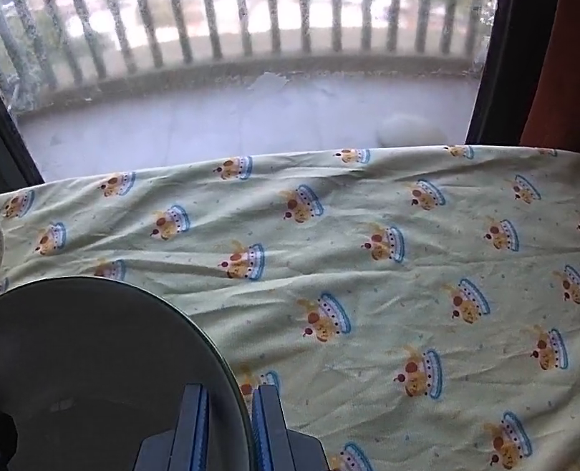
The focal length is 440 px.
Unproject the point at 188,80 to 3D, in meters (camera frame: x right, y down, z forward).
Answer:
(-0.141, -0.229, 0.606)

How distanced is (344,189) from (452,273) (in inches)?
4.94

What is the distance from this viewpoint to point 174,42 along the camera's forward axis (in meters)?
0.554

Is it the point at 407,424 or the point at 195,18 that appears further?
the point at 195,18

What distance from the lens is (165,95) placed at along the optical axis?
61.7 cm

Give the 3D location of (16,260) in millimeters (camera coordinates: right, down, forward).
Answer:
(-260, 18, 364)

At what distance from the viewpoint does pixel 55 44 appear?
50.8 cm

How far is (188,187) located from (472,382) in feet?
0.996

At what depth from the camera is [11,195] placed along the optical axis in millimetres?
422

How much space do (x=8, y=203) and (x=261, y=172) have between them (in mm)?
279

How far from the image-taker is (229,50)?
579 millimetres

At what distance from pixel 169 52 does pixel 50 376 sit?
53.2 cm

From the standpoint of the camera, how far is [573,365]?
0.954 feet

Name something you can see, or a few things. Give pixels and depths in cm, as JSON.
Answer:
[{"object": "yellow patterned cloth", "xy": [446, 298], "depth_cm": 33.6}]

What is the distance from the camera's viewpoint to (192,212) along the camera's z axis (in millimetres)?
396

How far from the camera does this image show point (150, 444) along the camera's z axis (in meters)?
0.087

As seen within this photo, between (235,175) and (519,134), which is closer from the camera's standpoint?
(235,175)

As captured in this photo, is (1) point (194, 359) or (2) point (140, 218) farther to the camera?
(2) point (140, 218)
